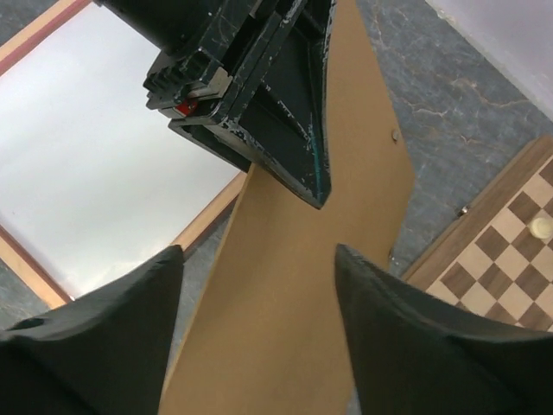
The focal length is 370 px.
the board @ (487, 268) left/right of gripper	right
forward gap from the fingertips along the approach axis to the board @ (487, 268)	5 in
